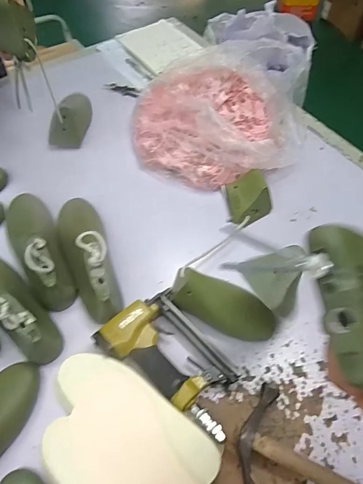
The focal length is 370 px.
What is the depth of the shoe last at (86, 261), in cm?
62.5
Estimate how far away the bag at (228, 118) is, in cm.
81.1
